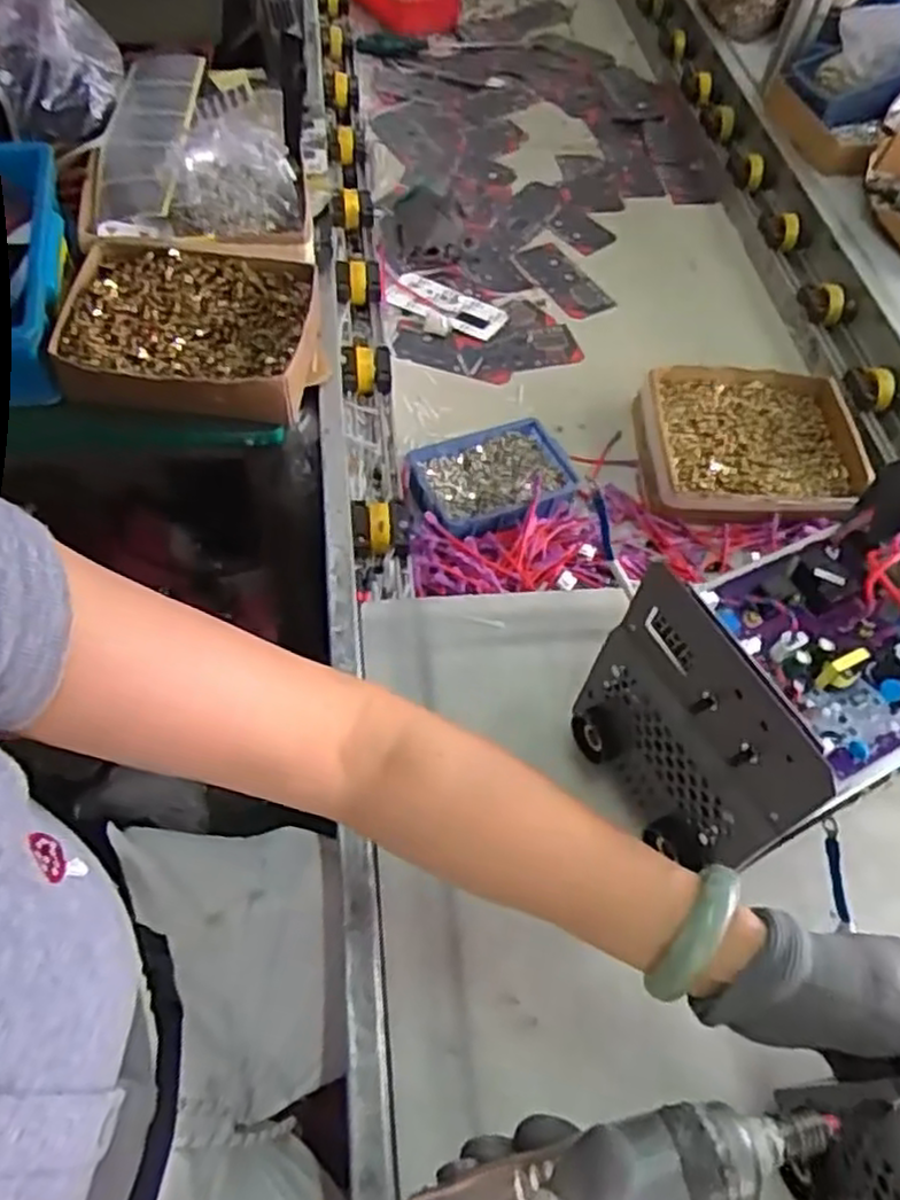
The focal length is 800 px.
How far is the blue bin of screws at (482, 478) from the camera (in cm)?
78.9
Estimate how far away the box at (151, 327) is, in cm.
74.7
